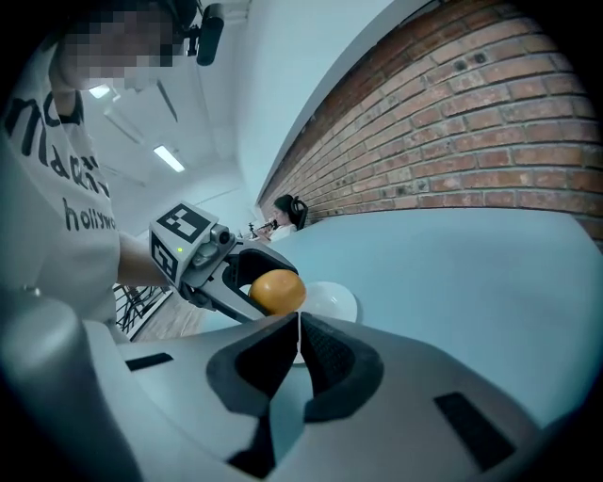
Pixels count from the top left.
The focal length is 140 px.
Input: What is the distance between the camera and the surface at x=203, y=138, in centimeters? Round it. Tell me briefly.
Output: 230 centimeters.
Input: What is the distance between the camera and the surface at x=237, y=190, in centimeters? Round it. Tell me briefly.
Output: 378 centimeters.
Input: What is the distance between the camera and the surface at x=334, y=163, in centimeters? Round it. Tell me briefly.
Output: 80 centimeters.
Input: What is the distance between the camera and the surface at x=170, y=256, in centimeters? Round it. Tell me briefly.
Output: 12 centimeters.
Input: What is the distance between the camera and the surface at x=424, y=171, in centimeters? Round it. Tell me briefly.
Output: 40 centimeters.
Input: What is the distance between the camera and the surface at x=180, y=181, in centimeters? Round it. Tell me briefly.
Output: 312 centimeters.
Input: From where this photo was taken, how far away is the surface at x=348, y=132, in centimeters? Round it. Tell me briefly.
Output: Estimated at 61 centimeters.
